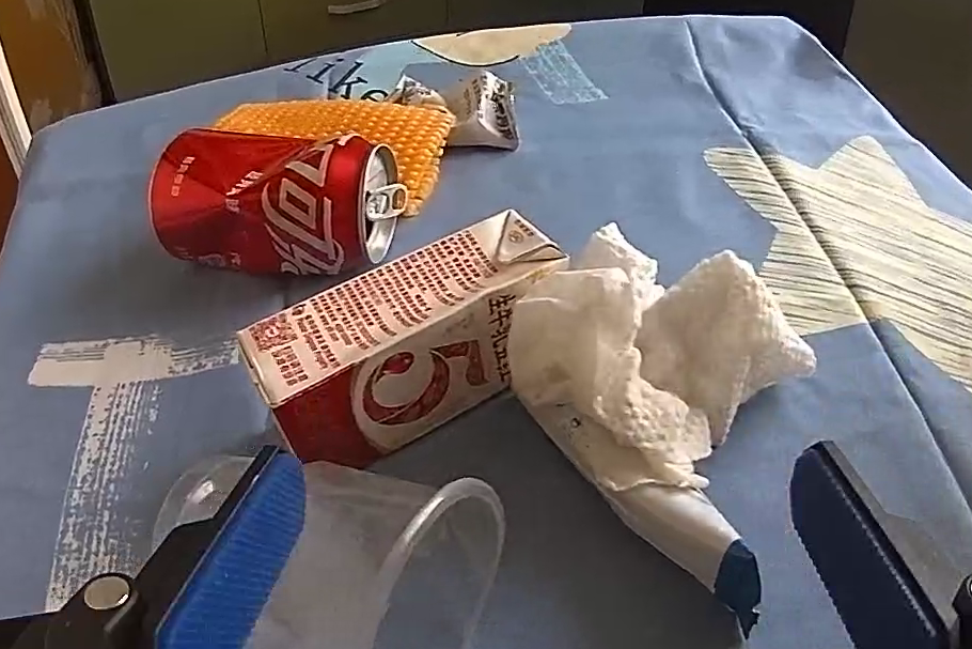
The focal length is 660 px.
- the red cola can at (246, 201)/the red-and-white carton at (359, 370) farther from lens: red cola can
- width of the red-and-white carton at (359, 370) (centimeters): 6.0
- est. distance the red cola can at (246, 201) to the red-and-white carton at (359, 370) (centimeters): 10.9
